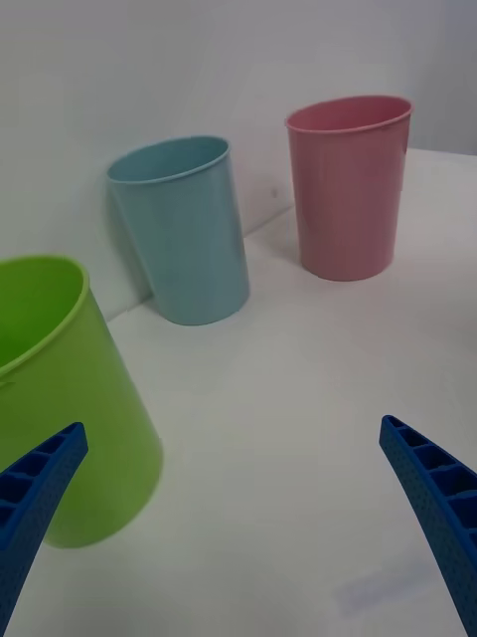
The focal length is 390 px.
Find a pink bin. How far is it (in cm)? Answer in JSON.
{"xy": [348, 189], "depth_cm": 51.6}
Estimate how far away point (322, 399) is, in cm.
44.6
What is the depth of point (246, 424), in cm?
43.8
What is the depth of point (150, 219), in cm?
47.7
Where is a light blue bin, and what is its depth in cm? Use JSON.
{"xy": [184, 235], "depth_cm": 49.1}
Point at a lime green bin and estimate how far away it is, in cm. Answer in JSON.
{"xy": [60, 407], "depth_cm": 27.1}
